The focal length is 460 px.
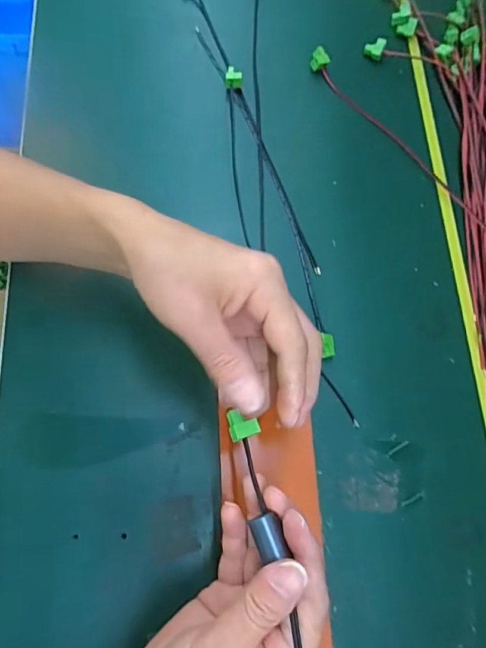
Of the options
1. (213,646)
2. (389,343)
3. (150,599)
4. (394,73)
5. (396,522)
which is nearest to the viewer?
(213,646)

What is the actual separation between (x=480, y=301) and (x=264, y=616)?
31.8 cm

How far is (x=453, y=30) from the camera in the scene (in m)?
0.494

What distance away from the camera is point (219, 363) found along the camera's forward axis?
254mm

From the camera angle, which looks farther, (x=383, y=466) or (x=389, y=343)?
(x=389, y=343)

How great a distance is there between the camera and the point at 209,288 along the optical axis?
25.8 centimetres

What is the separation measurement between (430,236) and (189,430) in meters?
0.278

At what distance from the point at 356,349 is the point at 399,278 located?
0.261ft

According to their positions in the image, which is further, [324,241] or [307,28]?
[307,28]

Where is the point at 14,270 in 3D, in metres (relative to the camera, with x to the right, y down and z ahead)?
(-0.186, -0.043, 0.364)

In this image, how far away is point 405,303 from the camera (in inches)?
16.12

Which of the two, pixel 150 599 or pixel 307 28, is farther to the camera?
pixel 307 28

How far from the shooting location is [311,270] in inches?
15.97

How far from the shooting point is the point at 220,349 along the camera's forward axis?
0.845 ft

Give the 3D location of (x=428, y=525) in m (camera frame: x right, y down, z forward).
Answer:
(0.141, 0.154, 0.347)

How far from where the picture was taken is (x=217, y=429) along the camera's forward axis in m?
0.353

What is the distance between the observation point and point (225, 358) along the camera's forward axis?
0.254 meters

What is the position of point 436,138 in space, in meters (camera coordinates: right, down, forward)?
(0.187, -0.179, 0.462)

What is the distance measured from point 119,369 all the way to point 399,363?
233 millimetres

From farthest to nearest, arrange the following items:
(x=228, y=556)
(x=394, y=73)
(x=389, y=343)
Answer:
(x=394, y=73), (x=389, y=343), (x=228, y=556)

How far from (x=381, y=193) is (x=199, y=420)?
0.881 feet

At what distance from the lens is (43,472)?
0.334 meters

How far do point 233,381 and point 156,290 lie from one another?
2.72 inches
